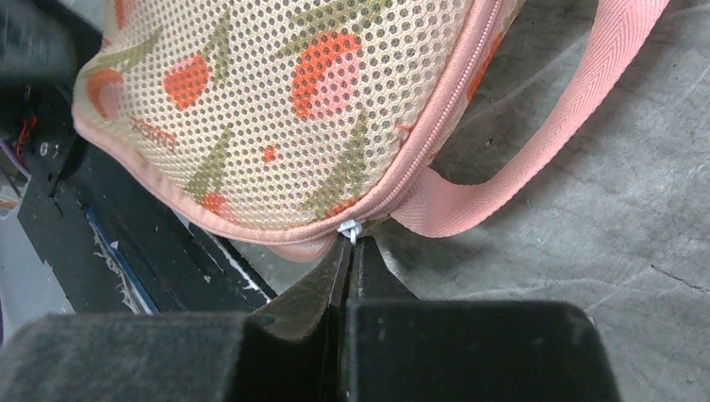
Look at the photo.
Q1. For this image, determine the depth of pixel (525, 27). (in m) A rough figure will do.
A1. It's about 0.14m away.

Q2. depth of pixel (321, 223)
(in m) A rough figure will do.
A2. 0.14m from the camera.

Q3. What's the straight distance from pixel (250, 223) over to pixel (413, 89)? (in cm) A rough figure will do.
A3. Best guess: 8cm.

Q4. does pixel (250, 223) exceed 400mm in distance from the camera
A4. no

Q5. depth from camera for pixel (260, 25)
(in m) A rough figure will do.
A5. Maybe 0.13m.

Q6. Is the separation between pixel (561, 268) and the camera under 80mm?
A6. no

